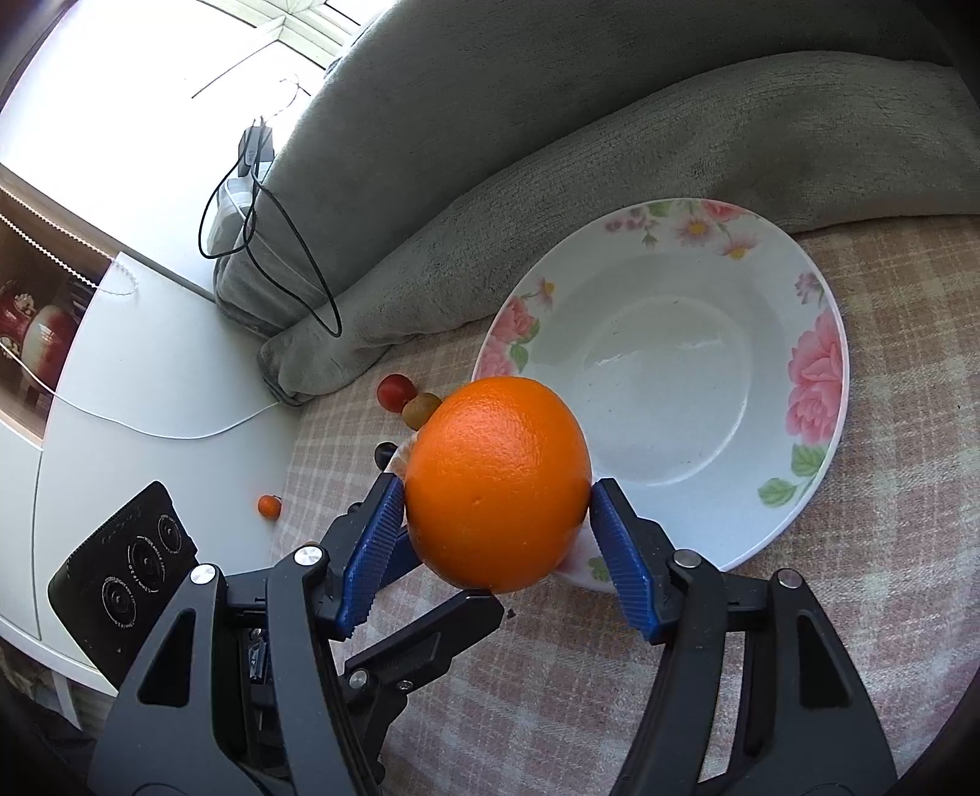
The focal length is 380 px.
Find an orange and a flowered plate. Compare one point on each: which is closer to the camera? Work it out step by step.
Orange: at (498, 476), depth ~ 10.1 cm
Flowered plate: at (682, 324), depth ~ 15.9 cm
Compare the depths: 10.1 < 15.9
Answer: orange
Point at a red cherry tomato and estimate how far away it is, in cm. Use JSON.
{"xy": [396, 388], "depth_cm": 29.2}
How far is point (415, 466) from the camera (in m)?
0.114
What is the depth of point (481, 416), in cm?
11.1
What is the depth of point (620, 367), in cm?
17.7
